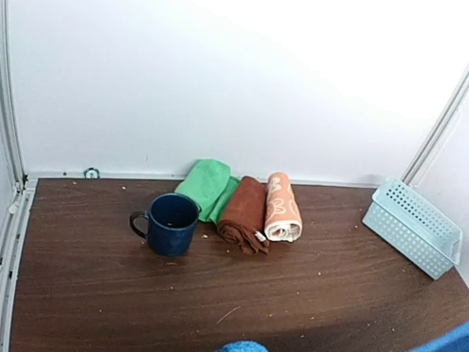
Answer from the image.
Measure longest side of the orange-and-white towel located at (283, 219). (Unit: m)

Approximately 0.147 metres.

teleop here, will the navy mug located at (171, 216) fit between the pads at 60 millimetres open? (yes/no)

No.

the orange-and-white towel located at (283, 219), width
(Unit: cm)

Approximately 6.6 centimetres.

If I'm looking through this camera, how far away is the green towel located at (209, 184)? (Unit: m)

Approximately 0.682 metres.

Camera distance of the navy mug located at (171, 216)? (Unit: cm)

Approximately 60.4 centimetres.

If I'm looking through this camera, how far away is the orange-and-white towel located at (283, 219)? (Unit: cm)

Approximately 61.8 centimetres.

